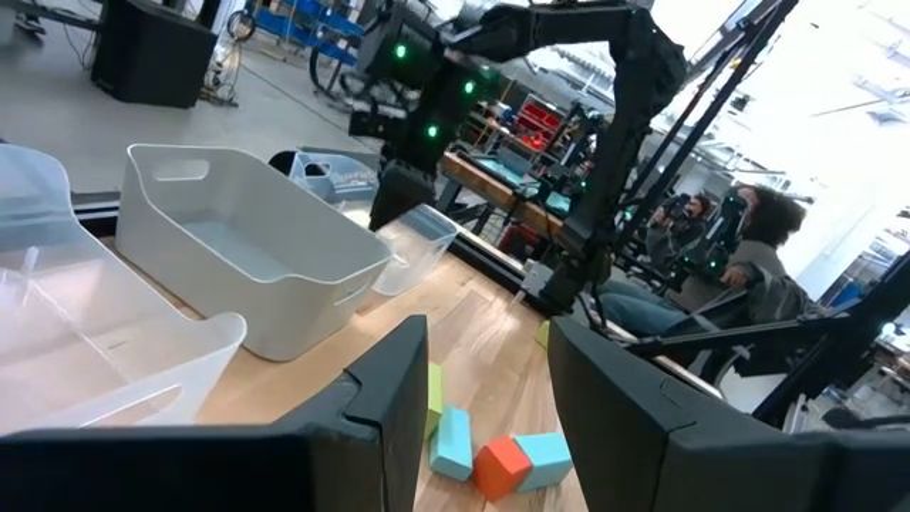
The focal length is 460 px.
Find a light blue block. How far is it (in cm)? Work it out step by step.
Location: (450, 445)
Endpoints: (450, 406), (450, 477)
Size in the image = 477 - 406 = 71 px
Real size ≈ 5.7 cm
Depth = focal length · real size / size in the image = 460 · 5.7 / 71 = 36.9 cm
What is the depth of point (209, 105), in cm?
379.3
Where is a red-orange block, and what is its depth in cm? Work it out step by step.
Location: (501, 461)
Endpoints: (477, 486), (521, 451)
Size in the image = √((521 - 477)² + (486 - 451)²) = 56 px
Real size ≈ 4.1 cm
Depth = focal length · real size / size in the image = 460 · 4.1 / 56 = 33.7 cm
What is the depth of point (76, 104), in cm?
258.3
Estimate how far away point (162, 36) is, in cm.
292.8
